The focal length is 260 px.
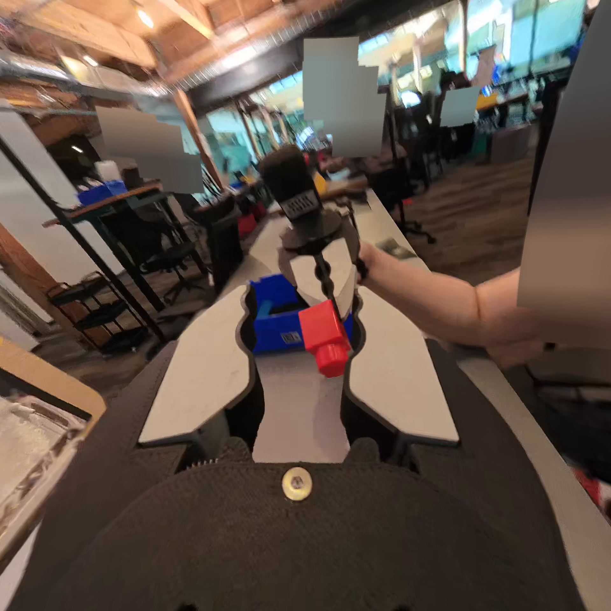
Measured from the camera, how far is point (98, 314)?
227.6 cm

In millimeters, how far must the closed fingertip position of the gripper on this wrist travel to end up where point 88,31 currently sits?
5759

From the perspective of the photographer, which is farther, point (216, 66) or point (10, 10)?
point (216, 66)

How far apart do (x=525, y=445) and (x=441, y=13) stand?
717.1 cm

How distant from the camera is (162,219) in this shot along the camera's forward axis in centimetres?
319.7

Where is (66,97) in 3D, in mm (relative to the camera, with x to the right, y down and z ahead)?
(-3801, -3304, 4079)

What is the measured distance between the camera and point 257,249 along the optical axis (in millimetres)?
1441

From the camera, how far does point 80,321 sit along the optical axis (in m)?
2.253

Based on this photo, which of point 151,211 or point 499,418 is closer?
point 499,418

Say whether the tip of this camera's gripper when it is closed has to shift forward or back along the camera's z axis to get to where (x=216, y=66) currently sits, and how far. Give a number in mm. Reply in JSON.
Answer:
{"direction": "forward", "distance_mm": 4620}

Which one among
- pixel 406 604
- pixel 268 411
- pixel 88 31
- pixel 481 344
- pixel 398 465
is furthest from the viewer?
pixel 88 31

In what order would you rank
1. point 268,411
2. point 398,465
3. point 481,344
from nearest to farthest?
point 398,465
point 481,344
point 268,411

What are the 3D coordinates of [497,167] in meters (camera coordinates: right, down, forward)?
(2.519, -1.802, 3.357)

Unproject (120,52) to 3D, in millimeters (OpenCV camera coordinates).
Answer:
(-2874, -3930, 3975)

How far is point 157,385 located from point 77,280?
589.5cm

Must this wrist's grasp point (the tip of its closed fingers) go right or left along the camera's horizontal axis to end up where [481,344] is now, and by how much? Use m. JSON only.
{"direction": "right", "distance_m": 0.285}

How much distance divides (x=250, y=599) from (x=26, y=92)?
22.251 feet

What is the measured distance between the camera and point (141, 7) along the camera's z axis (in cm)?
378.6

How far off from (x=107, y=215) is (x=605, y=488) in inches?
135.38

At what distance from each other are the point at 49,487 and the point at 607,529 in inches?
23.10

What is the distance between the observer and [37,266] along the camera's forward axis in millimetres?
2301

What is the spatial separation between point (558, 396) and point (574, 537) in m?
0.336

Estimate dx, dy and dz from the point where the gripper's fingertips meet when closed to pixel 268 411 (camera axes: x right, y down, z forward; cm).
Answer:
(-6.7, 20.0, 31.9)

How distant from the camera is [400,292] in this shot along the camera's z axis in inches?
14.79

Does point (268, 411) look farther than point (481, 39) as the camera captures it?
No

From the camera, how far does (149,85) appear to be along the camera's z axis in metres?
4.811

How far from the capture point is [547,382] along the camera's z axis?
46.3cm
